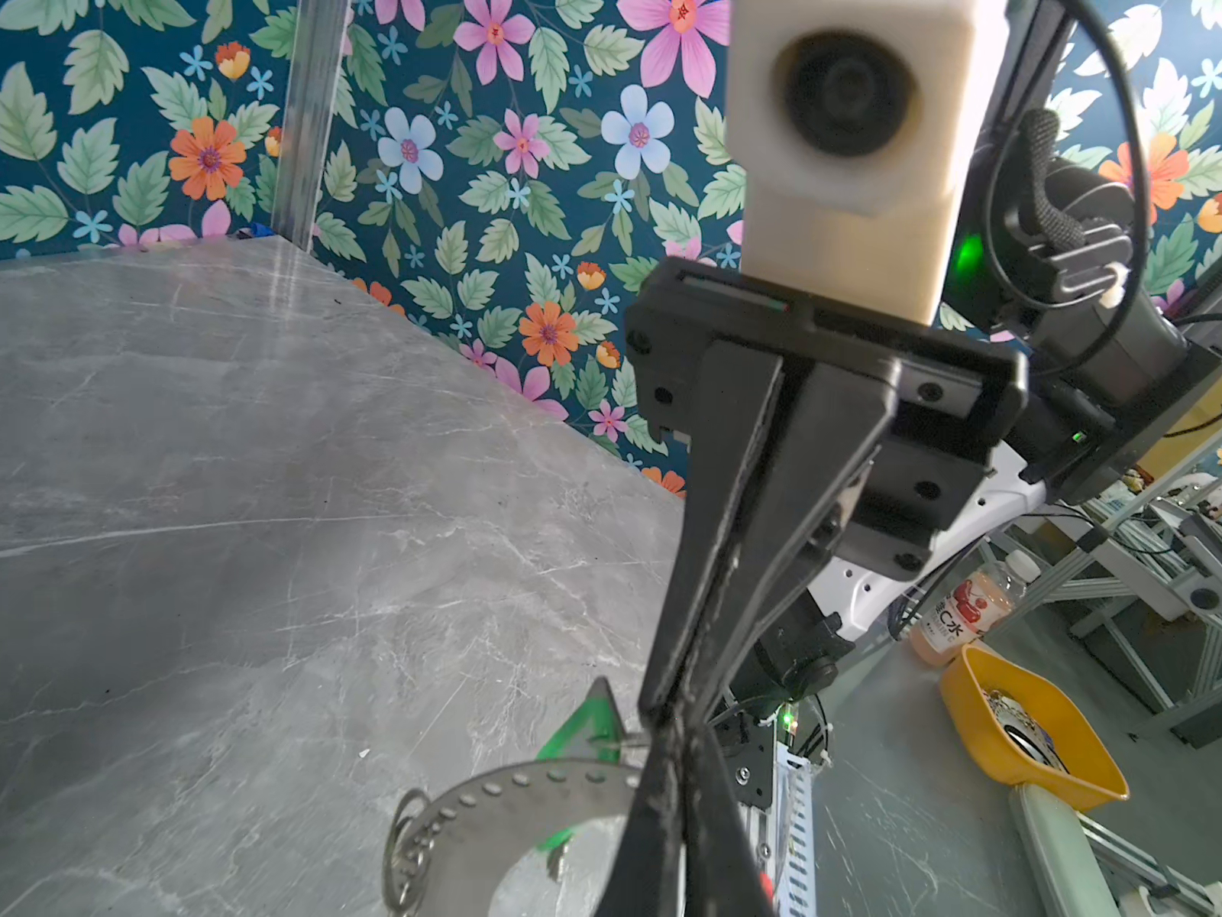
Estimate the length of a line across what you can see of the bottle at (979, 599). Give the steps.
Physical span ≈ 19.9 cm
Endpoints: (915, 651), (1032, 558)
Span in the image = √((1032 - 915)² + (651 - 558)²) = 149 px
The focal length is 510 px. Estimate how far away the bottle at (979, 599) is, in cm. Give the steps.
Distance from the camera = focal length × physical span / span in the image = 510 × 19.9 / 149 = 68.1 cm
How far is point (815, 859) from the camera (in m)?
0.445
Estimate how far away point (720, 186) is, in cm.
61.6
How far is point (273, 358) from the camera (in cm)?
52.0
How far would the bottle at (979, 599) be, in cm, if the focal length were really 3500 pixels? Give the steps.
Distance from the camera = focal length × physical span / span in the image = 3500 × 19.9 / 149 = 467.4 cm
